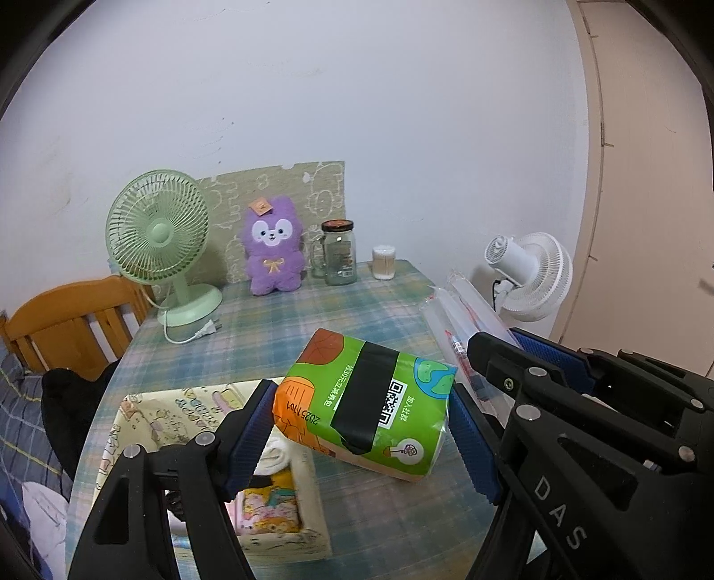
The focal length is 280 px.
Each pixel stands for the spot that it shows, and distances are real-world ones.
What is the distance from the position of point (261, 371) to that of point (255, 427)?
325 millimetres

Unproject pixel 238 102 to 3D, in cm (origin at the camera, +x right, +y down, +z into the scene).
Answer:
(-27.8, -48.2, 44.6)

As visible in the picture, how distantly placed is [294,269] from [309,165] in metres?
0.255

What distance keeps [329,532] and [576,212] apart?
54.70 inches

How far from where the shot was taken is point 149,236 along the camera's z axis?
358 mm

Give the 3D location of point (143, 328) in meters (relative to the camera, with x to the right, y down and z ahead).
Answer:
(-0.495, 0.037, 0.485)

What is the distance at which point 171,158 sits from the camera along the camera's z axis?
17.97 inches

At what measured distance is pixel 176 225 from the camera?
39.1 cm

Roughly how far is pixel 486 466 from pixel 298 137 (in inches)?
26.80

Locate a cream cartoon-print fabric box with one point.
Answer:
[133, 420]

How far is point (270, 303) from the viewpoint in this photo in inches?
22.21

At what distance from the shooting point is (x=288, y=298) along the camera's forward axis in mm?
584

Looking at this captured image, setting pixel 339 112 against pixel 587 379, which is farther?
pixel 339 112

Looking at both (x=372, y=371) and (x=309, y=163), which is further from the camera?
(x=309, y=163)

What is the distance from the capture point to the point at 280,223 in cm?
57.0

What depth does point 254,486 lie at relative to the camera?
0.202m

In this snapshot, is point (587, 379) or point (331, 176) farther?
point (331, 176)

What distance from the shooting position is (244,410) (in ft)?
0.297
